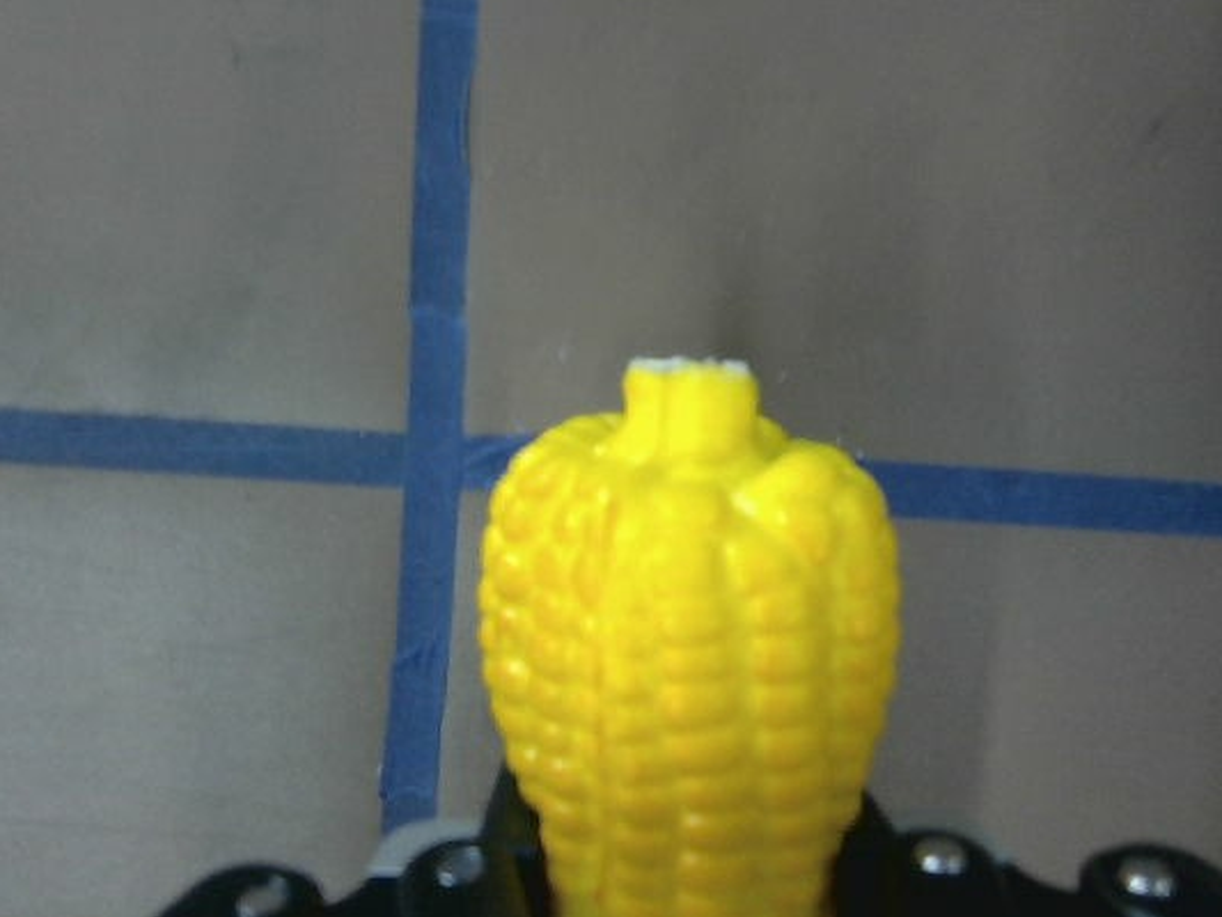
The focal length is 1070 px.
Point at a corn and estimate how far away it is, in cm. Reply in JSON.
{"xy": [688, 583], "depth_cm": 11.4}
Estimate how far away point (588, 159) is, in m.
0.184
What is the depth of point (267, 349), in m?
0.187
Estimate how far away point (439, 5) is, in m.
0.182
